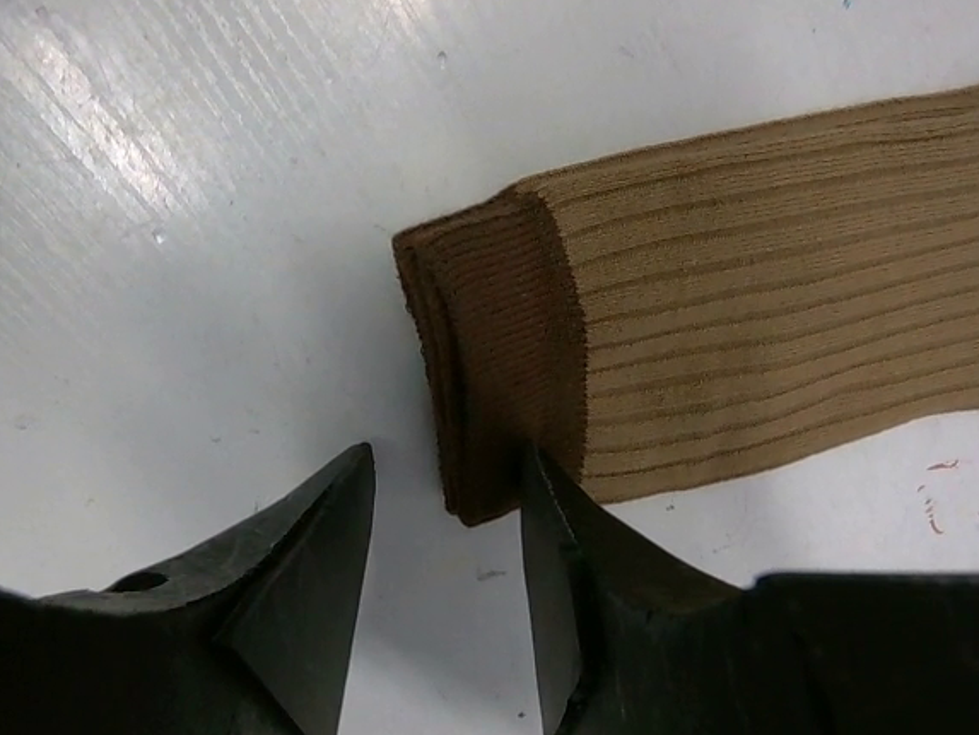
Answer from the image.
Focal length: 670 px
Only counting the approach direction, the brown sock is forward of the fingertip plane by 1.1 in.
Seen from the wrist camera, the brown sock is offset from the fingertips by 2.5 in right.
